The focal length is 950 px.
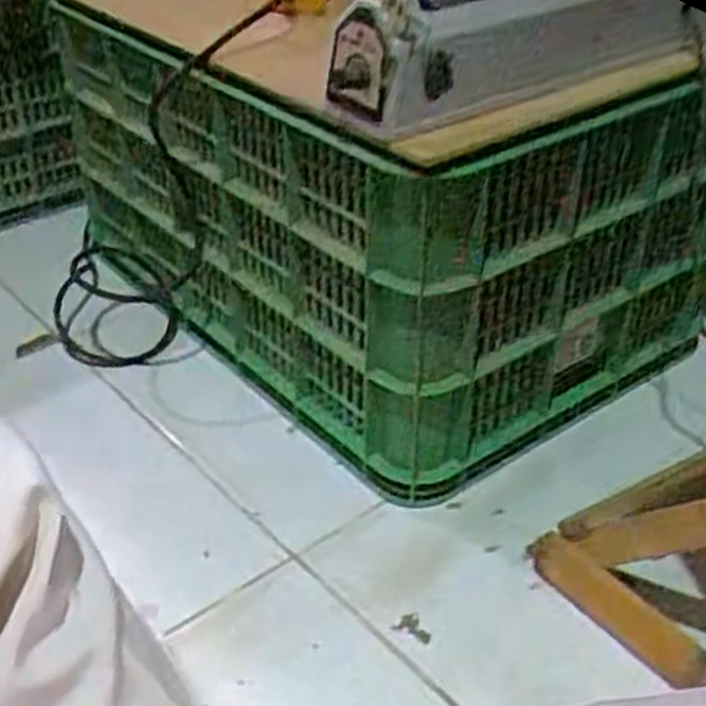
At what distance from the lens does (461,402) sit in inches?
30.40

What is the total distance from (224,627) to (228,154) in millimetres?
403

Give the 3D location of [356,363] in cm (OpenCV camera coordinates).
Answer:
(0.3, 0.9, 79.0)

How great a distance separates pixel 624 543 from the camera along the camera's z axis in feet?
2.205

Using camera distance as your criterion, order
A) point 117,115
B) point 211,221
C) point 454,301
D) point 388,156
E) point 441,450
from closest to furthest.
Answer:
point 388,156 → point 454,301 → point 441,450 → point 211,221 → point 117,115

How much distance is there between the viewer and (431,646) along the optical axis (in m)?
0.697

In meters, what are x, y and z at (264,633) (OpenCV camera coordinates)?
(-0.064, 0.204, 0.690)

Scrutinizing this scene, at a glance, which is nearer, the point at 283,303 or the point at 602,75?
the point at 602,75

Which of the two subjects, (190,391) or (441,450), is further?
(190,391)

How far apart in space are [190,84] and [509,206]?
30.3cm

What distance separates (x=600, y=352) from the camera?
2.850 ft

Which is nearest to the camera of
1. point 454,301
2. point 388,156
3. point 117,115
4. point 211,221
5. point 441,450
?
point 388,156

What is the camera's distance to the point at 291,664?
67.4cm

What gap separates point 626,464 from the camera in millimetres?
794

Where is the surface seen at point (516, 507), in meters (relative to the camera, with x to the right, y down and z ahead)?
(0.135, 0.128, 0.792)

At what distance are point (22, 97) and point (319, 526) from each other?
723 millimetres

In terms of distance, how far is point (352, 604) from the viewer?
0.732 m

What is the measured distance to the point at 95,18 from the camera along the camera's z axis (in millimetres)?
923

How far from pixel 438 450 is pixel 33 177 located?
76.1cm

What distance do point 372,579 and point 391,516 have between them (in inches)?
2.72

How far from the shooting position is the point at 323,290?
0.799 m

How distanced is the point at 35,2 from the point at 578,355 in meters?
0.684

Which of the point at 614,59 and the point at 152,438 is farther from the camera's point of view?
the point at 152,438
